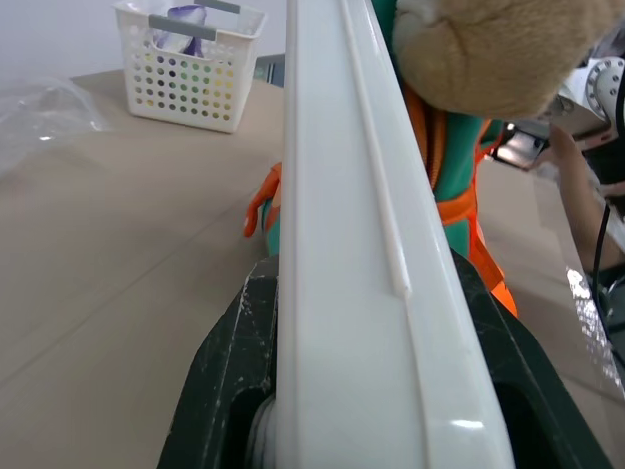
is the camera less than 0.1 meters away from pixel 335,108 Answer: yes
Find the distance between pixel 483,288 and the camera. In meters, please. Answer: 0.07 meters
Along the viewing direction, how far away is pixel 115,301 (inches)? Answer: 11 inches
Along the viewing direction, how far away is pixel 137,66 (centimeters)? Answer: 50 centimeters
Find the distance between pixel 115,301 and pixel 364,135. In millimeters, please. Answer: 268 millimeters
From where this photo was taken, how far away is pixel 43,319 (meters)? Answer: 0.26 meters
